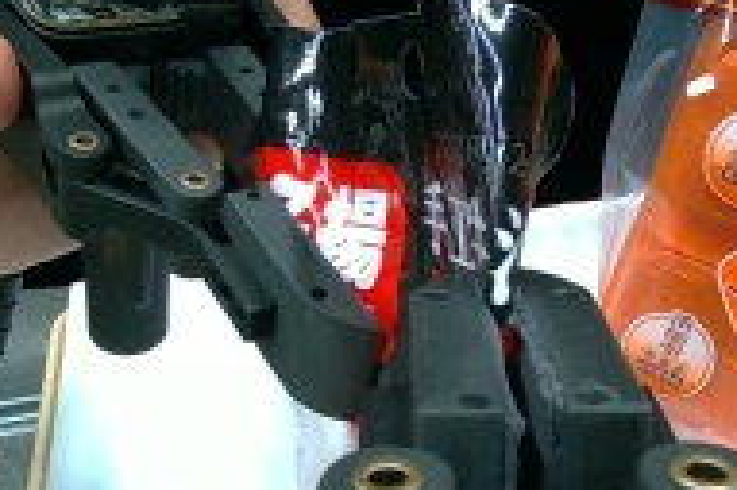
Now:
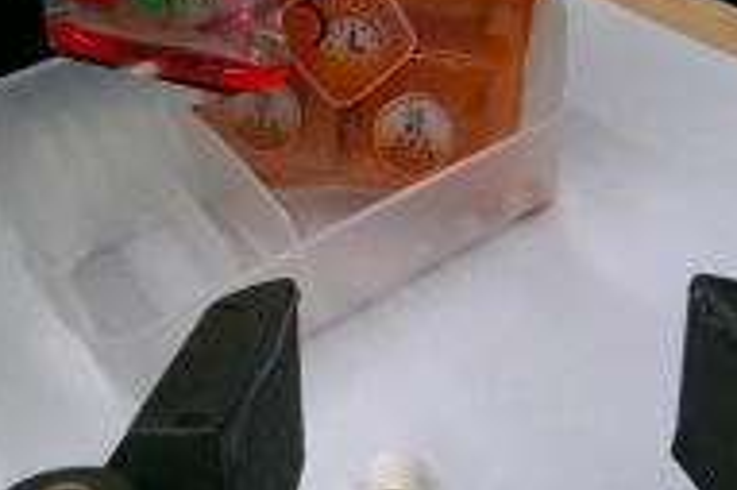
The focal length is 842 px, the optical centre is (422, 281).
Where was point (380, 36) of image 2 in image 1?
out of view
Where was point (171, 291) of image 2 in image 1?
out of view
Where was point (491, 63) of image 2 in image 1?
out of view
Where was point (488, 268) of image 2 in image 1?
out of view
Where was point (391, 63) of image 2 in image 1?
out of view
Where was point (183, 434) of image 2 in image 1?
on the gripper
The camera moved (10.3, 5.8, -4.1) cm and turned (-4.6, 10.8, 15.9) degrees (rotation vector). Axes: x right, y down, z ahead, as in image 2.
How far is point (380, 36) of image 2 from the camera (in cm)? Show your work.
Match in image 1: out of view, so can't triangulate
Estimated depth ≈ 35.4 cm
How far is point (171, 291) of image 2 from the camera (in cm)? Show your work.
Match in image 1: out of view, so can't triangulate
Estimated depth ≈ 38.0 cm
